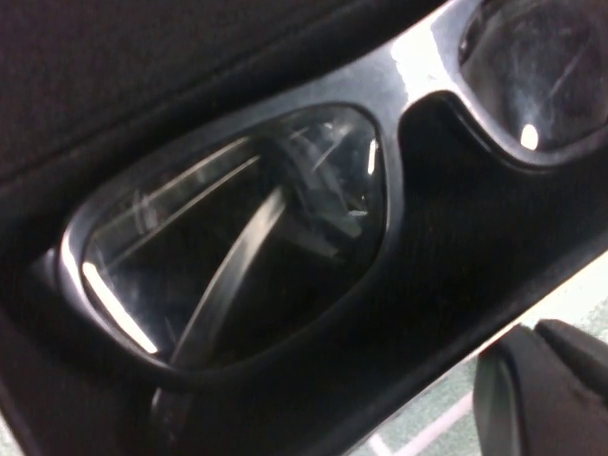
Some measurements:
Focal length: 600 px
<question>Does the spot at <550, 442> sit beyond the 20 cm mark from the camera?</question>
<answer>no</answer>
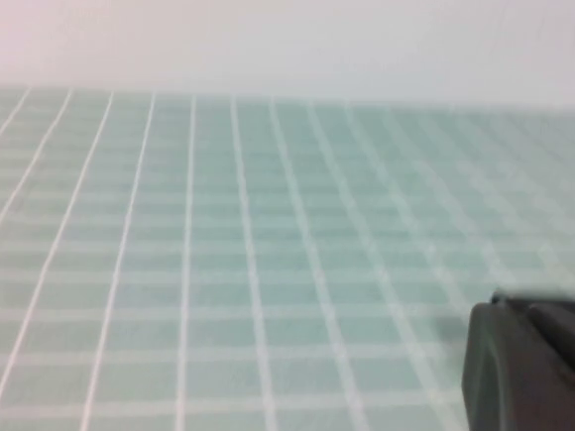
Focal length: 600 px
<question>Does the spot at <310, 205> sit beyond the 32 cm mark from the camera?</question>
<answer>yes</answer>
